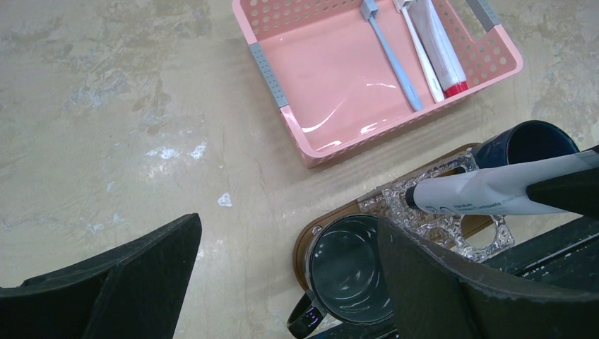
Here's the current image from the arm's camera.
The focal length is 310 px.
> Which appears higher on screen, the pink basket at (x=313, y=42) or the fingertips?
the pink basket at (x=313, y=42)
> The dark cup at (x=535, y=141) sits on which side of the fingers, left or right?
right
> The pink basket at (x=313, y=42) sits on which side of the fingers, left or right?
right
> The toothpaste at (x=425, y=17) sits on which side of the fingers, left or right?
right
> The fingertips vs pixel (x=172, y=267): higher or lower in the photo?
higher
